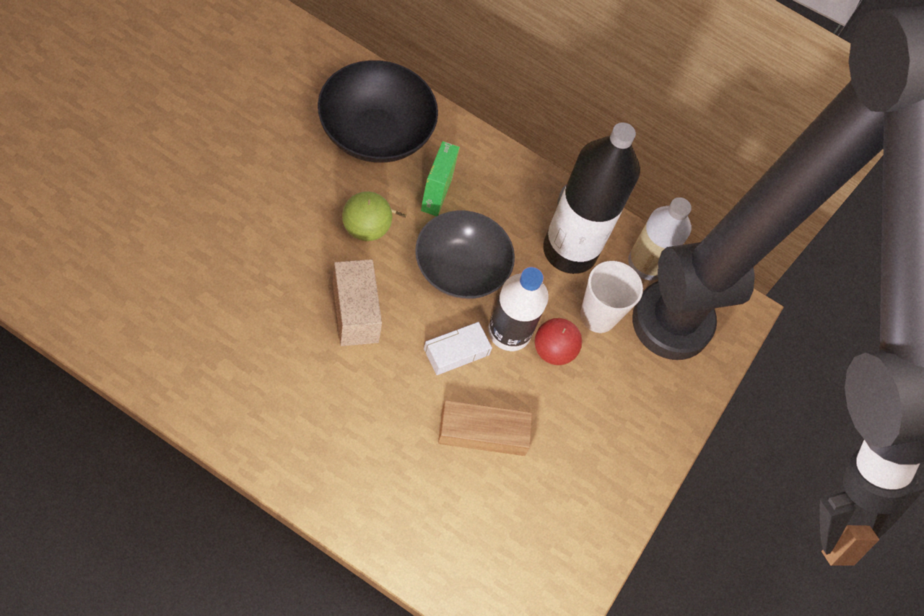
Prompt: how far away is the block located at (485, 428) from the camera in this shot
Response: about 1.54 m

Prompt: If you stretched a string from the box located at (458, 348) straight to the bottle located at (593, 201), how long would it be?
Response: about 0.28 m

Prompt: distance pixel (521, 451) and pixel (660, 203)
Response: about 0.88 m

